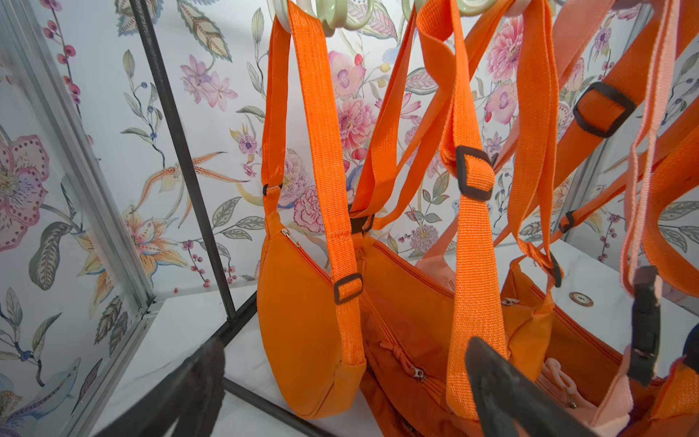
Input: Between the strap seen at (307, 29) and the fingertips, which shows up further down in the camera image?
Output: the fingertips
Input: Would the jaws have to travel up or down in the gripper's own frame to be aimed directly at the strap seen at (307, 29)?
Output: up
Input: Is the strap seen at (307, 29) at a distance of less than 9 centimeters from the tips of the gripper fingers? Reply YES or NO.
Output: NO
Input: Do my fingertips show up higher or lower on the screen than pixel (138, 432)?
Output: higher
